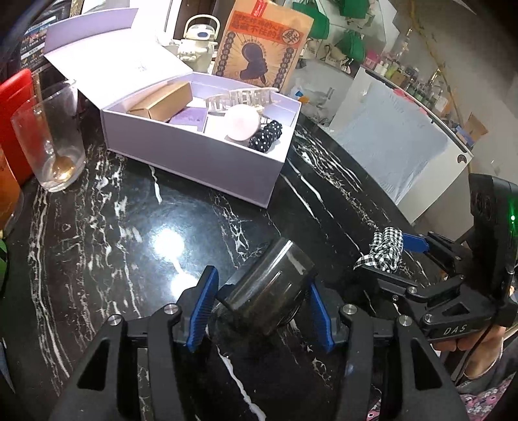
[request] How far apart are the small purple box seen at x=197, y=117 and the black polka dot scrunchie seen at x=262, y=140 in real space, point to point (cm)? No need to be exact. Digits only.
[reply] 10
